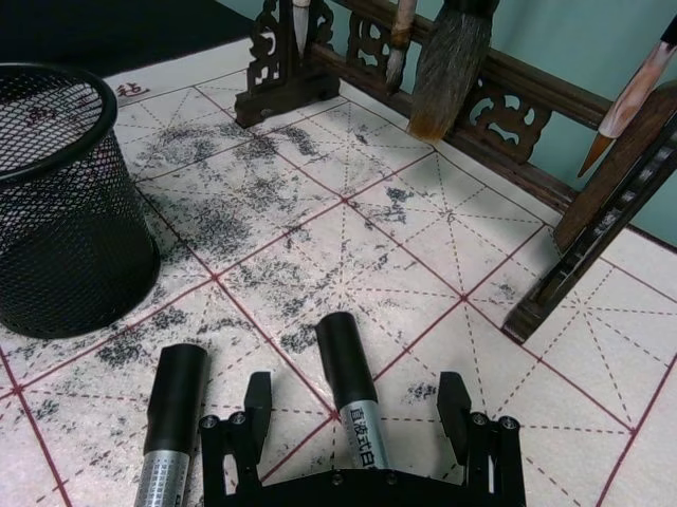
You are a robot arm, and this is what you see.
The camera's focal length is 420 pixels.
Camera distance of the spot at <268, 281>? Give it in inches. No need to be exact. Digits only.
9
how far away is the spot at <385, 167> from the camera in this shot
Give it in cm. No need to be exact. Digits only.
31
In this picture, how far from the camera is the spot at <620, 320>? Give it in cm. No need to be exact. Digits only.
24
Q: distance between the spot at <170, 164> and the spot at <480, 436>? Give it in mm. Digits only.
261
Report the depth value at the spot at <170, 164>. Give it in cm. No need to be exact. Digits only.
29
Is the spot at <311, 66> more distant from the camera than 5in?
yes
